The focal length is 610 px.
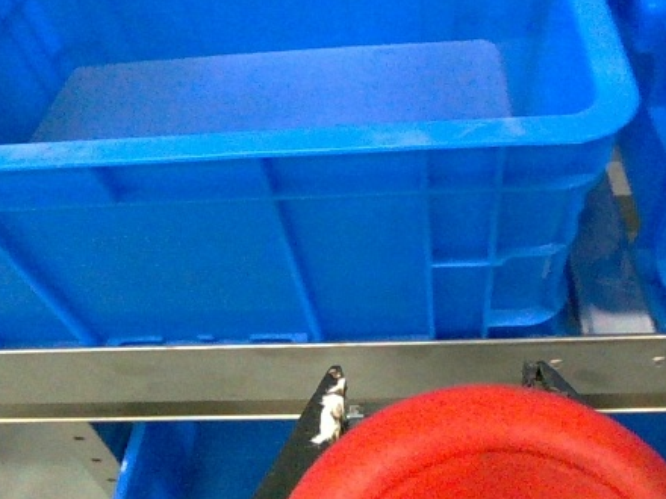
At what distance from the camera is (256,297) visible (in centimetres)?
30.8

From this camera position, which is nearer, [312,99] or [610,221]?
[610,221]

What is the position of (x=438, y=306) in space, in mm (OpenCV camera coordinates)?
(53, 29, 301)

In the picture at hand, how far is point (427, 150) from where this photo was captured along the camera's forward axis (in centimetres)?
21.7

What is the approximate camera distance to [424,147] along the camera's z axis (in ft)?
0.69

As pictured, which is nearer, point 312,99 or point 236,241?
point 236,241

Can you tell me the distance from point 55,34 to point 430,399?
22.51 inches

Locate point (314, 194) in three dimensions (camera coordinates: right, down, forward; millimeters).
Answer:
(-7, -21, 240)

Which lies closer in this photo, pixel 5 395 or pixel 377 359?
pixel 377 359

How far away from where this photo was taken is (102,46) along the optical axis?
1.816ft

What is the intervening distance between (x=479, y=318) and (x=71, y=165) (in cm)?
19.5

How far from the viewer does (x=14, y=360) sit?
1.187ft

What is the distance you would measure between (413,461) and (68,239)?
0.25 m

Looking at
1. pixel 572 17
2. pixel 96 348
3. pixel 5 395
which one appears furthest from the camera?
pixel 5 395

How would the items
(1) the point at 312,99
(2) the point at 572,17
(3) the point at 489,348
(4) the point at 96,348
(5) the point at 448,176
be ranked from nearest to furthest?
(5) the point at 448,176
(2) the point at 572,17
(3) the point at 489,348
(4) the point at 96,348
(1) the point at 312,99

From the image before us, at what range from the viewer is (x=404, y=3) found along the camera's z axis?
49.6 cm

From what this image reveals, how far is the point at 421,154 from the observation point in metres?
0.22

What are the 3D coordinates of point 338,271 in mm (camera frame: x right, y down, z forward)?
(3, 10, 282)

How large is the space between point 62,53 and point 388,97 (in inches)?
11.49

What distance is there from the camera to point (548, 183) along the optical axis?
0.23 metres

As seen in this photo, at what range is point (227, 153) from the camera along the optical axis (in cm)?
22.1

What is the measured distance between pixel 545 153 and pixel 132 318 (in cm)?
23.2
